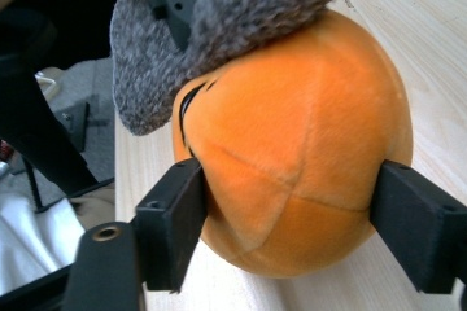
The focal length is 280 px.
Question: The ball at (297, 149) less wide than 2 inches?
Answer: no

